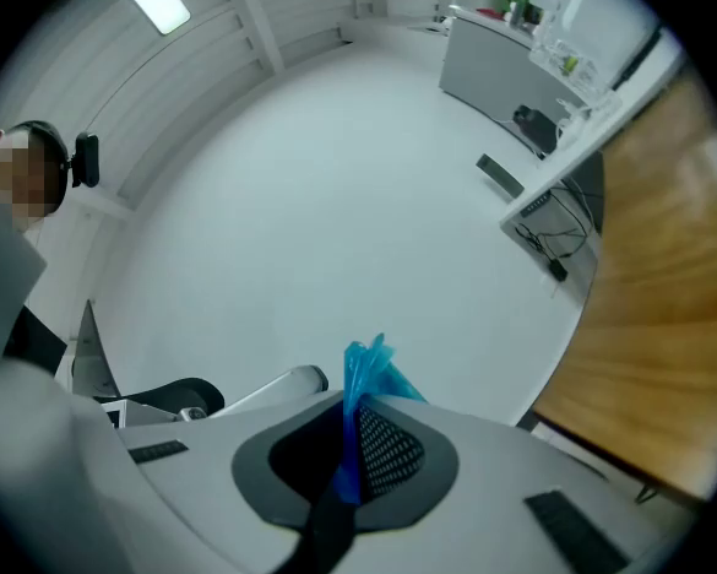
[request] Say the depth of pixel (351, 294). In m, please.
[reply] The camera sees pixel (351, 294) at a depth of 0.649 m.
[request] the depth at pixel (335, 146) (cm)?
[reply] Pixel (335, 146) has a depth from the camera of 75.0 cm.
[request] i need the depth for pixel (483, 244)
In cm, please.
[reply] In camera coordinates, pixel (483, 244) has a depth of 65.2 cm.
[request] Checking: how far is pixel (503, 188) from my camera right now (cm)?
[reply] Along the camera's viewing axis, pixel (503, 188) is 61.7 cm out.
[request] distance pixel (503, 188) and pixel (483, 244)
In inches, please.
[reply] Straight-line distance, pixel (503, 188) to pixel (483, 244): 10.8 in.
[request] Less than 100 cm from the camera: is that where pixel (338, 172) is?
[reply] yes
